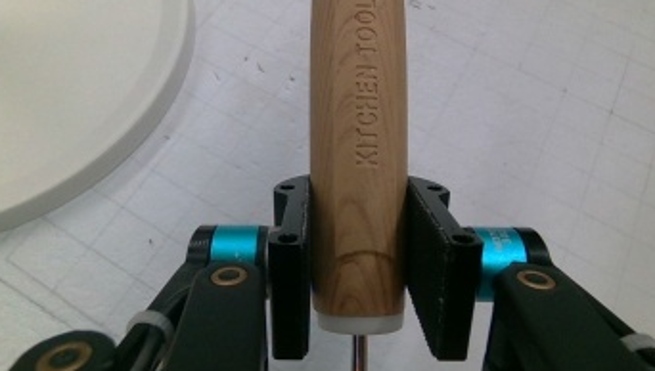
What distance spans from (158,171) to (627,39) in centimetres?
25.0

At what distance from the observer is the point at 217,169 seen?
0.18m

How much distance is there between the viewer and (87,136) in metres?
0.17

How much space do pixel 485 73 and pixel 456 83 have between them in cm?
1.7

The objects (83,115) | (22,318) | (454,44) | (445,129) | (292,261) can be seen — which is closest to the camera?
(292,261)

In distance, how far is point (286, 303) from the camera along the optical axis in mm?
78

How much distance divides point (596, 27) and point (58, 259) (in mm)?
285

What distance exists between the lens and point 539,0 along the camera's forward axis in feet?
0.77

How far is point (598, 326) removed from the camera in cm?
6.1

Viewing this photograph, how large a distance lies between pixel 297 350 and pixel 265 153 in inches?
4.44

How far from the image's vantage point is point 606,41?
0.23 metres

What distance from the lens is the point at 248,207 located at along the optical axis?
170 millimetres

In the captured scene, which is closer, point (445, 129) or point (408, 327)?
point (408, 327)

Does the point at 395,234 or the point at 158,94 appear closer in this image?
the point at 395,234

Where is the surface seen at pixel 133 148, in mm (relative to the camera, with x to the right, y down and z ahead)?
(-83, -16, 176)

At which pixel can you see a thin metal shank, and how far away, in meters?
(359, 366), 0.090 meters

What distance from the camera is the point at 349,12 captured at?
97 millimetres

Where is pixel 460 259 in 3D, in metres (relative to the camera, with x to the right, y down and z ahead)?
(0.024, 0.013, 0.075)
